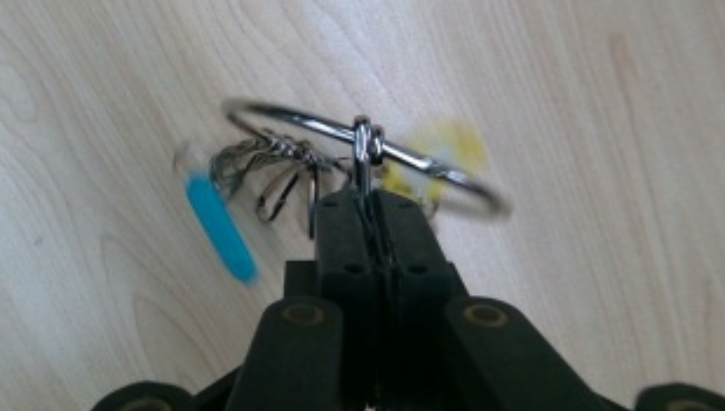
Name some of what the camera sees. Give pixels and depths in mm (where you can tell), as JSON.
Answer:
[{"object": "yellow tag", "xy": [444, 149], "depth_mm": 213}, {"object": "blue tag", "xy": [221, 226], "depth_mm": 204}, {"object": "ring", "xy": [292, 120]}]

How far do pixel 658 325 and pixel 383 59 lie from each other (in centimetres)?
17.2

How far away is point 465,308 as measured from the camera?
0.246ft

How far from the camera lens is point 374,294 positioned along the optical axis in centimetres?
8.2

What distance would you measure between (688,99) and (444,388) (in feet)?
0.68

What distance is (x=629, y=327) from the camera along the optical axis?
240 mm

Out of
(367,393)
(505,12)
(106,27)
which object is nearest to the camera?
(367,393)

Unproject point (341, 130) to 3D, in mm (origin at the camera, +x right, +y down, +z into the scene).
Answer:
(-9, -30, 205)

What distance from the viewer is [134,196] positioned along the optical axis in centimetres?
19.7

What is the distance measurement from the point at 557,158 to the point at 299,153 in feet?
0.35

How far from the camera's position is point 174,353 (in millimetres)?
210

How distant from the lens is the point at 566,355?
0.782ft

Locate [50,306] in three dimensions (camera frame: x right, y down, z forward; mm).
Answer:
(-128, 42, 199)

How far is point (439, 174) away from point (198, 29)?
0.369 feet

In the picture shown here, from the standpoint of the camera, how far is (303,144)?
0.20m

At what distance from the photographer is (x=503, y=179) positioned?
0.719ft

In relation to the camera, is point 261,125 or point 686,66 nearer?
point 261,125
